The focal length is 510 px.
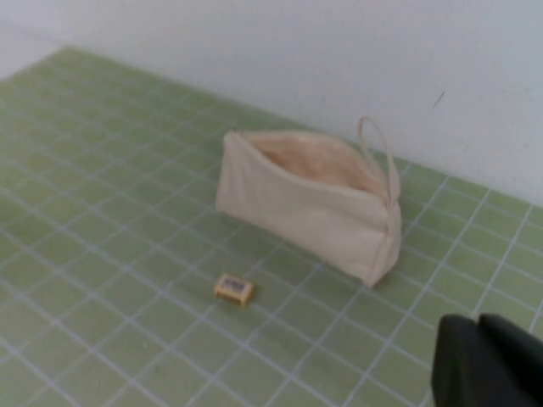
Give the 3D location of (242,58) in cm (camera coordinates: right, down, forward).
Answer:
(-3.8, -21.4, 70.8)

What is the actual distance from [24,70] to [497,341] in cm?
86.2

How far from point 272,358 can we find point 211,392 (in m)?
0.058

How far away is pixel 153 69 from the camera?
2.680 feet

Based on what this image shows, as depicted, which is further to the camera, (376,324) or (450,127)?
(450,127)

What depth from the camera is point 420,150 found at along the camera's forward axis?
0.641 metres

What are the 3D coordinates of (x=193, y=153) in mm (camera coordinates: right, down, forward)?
(-97, -77, 653)

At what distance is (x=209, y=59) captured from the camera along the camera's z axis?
741 millimetres

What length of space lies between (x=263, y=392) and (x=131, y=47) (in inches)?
23.90

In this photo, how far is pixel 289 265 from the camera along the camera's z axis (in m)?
0.510

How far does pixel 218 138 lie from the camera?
2.233 ft

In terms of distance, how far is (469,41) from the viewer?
53.8cm

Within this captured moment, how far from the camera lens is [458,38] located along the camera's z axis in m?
0.542

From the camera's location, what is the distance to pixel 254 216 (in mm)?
508

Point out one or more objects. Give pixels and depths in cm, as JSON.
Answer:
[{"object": "pencil case", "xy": [309, 199], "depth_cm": 45.3}, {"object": "eraser", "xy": [235, 287], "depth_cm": 47.2}]

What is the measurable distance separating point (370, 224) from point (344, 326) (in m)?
0.095

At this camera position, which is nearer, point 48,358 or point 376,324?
point 48,358

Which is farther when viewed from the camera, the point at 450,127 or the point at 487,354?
the point at 450,127
